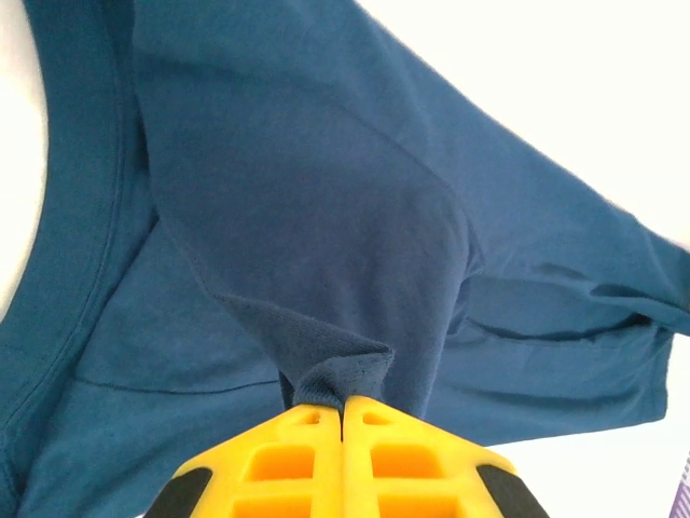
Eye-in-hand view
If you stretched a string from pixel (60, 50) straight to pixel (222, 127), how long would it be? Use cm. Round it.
6 centimeters

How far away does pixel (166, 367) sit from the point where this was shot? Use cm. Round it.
18 centimeters

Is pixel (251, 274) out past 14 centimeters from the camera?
Yes

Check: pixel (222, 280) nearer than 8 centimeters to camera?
No

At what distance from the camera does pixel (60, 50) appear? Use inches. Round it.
6 inches

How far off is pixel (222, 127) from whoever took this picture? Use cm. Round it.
19 centimeters

